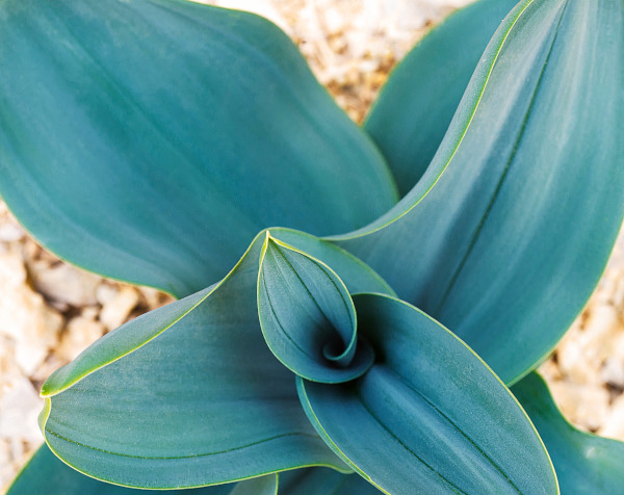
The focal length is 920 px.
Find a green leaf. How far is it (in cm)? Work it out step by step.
Pixel: (190, 391)
Endpoints: (53, 450), (381, 285)
Span in pixels = sqrt((381 - 53)^2 + (450 - 285)^2) = 367 px
Real span ≈ 11.1 cm
Depth = focal length * real span / span in pixels = 920 * 11.1 / 367 = 27.8 cm
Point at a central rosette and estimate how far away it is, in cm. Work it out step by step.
Pixel: (309, 316)
Endpoints: (264, 240), (347, 381)
Span in pixels = sqrt((347 - 264)^2 + (381 - 240)^2) = 164 px
Real span ≈ 5.1 cm
Depth = focal length * real span / span in pixels = 920 * 5.1 / 164 = 28.6 cm
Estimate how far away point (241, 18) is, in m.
0.336
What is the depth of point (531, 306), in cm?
32.9
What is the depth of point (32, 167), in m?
0.326
